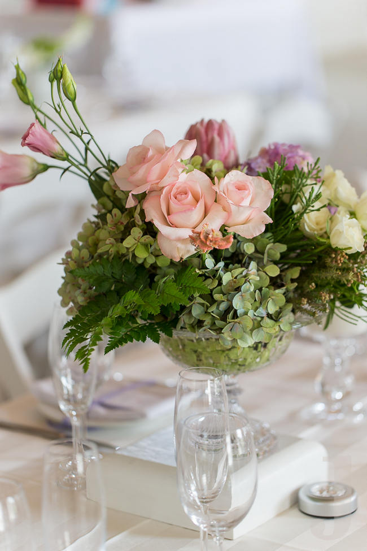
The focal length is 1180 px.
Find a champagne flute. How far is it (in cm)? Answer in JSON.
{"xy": [70, 378], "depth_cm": 148.1}
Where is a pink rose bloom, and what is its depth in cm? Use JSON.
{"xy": [183, 212], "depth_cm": 119.7}
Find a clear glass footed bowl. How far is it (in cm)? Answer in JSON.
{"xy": [221, 352], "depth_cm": 133.5}
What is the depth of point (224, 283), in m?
1.263
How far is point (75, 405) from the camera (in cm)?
148.3
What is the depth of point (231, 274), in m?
1.264
